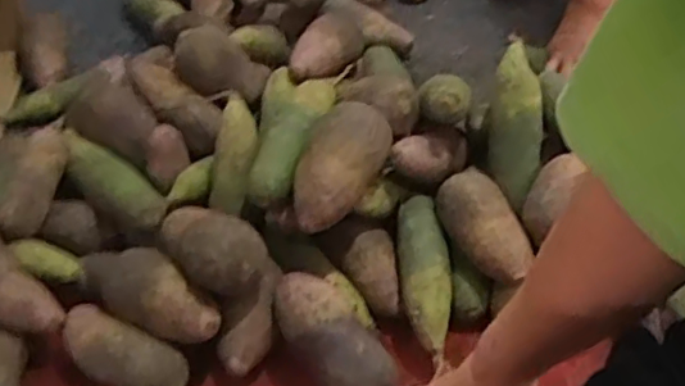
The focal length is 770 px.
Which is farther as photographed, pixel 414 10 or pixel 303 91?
pixel 414 10

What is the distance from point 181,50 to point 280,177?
0.854 feet

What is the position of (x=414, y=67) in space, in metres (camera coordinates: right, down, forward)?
(0.116, -0.202, 1.233)

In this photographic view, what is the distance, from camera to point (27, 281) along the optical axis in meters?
0.785

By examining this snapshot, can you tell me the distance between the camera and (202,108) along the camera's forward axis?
0.954 meters

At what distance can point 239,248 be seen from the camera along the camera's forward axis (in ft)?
2.421

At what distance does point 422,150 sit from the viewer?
2.784 feet

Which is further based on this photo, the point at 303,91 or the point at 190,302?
the point at 303,91

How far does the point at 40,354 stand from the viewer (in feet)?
2.557

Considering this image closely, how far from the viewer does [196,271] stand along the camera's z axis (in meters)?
0.741

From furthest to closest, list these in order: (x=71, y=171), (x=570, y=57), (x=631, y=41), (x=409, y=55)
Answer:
(x=409, y=55) → (x=570, y=57) → (x=71, y=171) → (x=631, y=41)

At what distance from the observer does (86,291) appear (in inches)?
32.06

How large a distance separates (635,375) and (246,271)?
431 mm

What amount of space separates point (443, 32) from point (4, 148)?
2.279 feet

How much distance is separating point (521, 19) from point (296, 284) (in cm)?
77.5

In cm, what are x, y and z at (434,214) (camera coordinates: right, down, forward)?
(10.0, 2.4, 83.7)

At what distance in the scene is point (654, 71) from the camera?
0.325 meters

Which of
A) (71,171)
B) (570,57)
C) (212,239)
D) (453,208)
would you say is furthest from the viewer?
(570,57)

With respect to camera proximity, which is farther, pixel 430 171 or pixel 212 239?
pixel 430 171

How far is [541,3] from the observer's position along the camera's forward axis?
1.368 metres

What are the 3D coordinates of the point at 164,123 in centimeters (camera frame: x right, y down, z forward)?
(-21.6, -8.4, 93.3)

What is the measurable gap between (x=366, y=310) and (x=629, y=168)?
48.9 centimetres

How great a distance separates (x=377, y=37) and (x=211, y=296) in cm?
58.4
